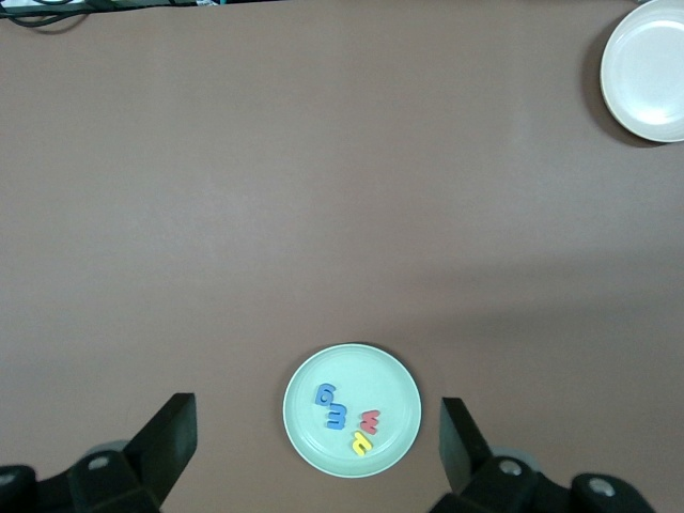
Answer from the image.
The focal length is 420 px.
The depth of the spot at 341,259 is 61.2 centimeters.
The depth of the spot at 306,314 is 61.6 centimeters.
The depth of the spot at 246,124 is 60.3 centimeters.
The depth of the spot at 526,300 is 61.5 centimeters.
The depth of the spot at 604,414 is 62.3 centimeters.
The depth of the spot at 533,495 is 9.7 centimeters.
